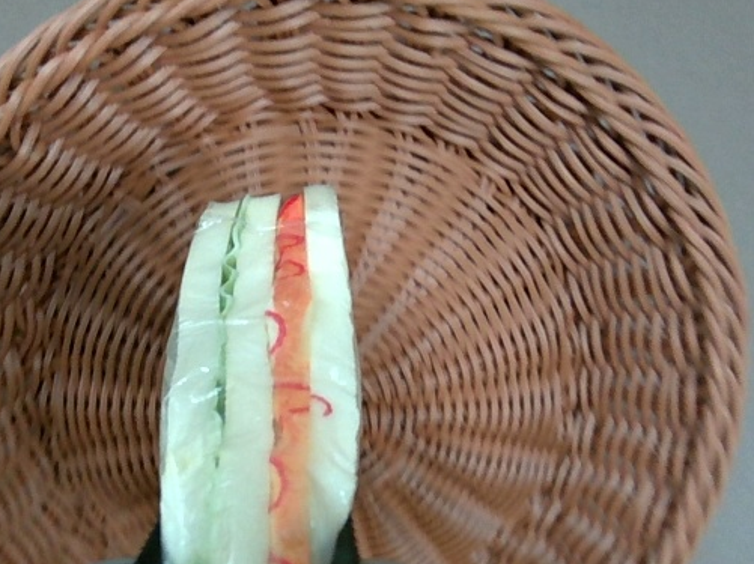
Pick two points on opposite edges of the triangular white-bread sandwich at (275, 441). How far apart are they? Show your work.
True size: about 4.6 cm
Opposite edges: (161, 441), (355, 441)
Apparent size = 355 - 161 = 194 px
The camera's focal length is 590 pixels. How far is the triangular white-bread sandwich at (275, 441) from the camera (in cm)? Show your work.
Distance = focal length * true size / apparent size = 590 * 4.6 / 194 = 14.0 cm
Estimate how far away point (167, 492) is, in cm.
13.2
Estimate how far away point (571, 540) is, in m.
0.24
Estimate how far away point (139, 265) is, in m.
0.22
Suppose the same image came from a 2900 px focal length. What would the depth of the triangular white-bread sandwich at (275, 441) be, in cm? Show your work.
Distance = focal length * true size / apparent size = 2900 * 4.6 / 194 = 68.8 cm
